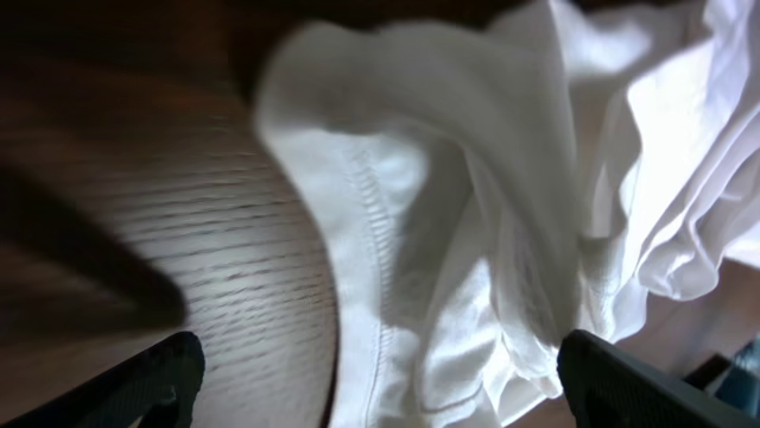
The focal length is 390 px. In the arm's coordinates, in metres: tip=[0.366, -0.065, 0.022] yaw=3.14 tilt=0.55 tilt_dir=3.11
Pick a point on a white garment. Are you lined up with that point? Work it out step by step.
White garment: pixel (518, 159)
Going straight down, the gripper lands at: (323, 279)
Error right in the picture ≈ 0.053 m
Error up in the picture ≈ 0.037 m
Picture right, in the arm's axes = (cos(yaw), sin(yaw)) = (cos(3.14), sin(3.14)) = (-1.000, 0.002)
Picture up, in the arm's axes = (-sin(yaw), cos(yaw)) = (-0.002, -1.000)
Move = error right * picture right + error up * picture up = 0.053 * (-1.000, 0.002) + 0.037 * (-0.002, -1.000) = (-0.053, -0.037) m
Goal = tip + move = (0.366, -0.065) + (-0.053, -0.037) = (0.313, -0.102) m
Length of the move = sqrt((-0.053)^2 + (-0.037)^2) = 0.065 m
Lined up (within 0.02 m)? 0.065 >= 0.02, so no
